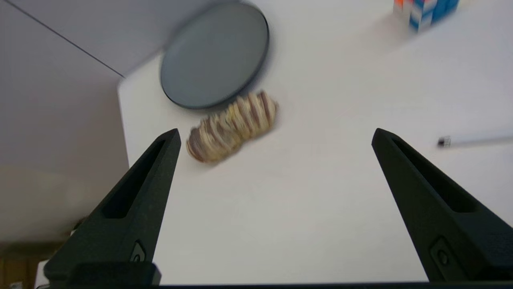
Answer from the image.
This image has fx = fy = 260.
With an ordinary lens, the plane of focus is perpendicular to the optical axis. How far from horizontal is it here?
30 deg.
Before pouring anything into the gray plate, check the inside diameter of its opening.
19.7 cm.
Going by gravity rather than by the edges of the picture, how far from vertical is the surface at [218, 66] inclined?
89 deg.
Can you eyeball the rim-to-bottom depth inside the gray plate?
1.7 cm.
